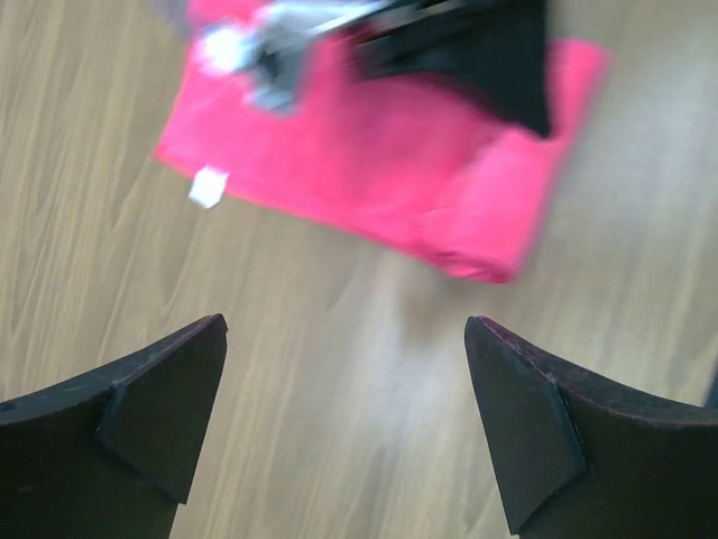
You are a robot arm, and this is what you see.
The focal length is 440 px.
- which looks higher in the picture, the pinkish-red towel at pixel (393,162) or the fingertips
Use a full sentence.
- In the picture, the pinkish-red towel at pixel (393,162) appears higher than the fingertips.
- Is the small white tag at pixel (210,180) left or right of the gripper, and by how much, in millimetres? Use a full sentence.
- Taken left-right from the claw, the small white tag at pixel (210,180) is located 117 millimetres to the left.
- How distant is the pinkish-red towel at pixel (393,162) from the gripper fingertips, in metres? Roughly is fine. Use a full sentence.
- The distance separating the pinkish-red towel at pixel (393,162) from the fingertips is 0.19 metres.
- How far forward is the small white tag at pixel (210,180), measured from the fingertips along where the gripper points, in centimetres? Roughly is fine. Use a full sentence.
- The forward offset of the small white tag at pixel (210,180) from the gripper's fingertips along the tool axis is 20 centimetres.
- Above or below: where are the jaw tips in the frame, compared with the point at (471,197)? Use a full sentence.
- In the frame, the jaw tips are below the point at (471,197).
